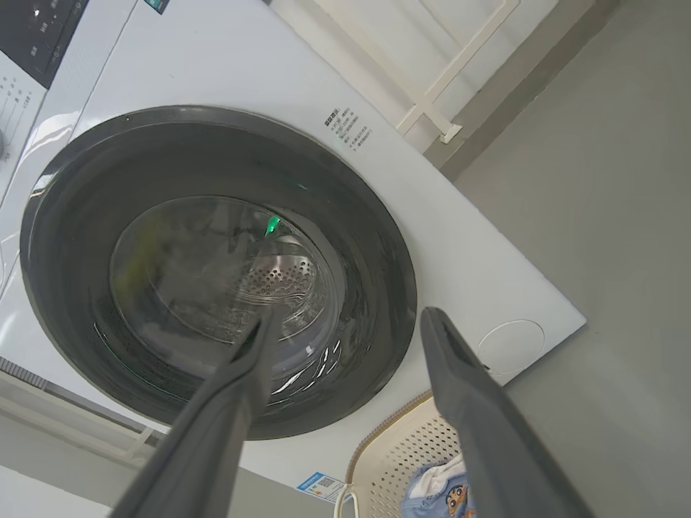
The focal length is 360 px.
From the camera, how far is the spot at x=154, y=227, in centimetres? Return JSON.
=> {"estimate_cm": 40.4}
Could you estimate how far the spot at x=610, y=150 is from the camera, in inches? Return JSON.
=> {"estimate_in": 26.8}
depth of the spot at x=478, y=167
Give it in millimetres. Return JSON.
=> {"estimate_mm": 1023}
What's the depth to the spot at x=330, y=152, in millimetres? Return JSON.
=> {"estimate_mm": 351}
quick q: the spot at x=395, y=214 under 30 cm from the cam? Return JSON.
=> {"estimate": false}
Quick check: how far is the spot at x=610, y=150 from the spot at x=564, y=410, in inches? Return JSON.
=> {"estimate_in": 19.9}
